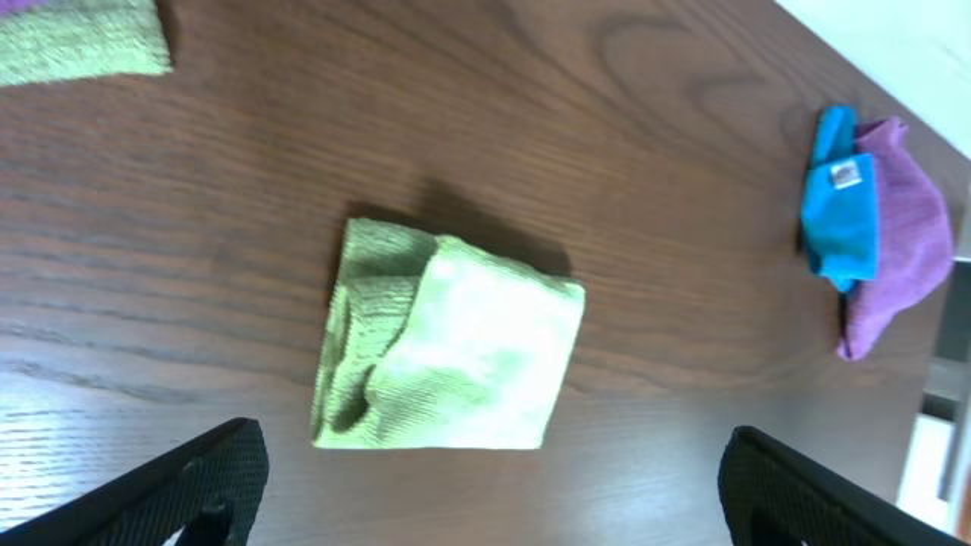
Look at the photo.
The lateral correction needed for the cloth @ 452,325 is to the left.
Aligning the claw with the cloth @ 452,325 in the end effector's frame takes 2 cm to the left and 6 cm down.
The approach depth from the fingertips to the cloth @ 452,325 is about 14 cm.
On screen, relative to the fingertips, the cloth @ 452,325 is higher.
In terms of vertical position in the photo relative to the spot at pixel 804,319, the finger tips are further down.
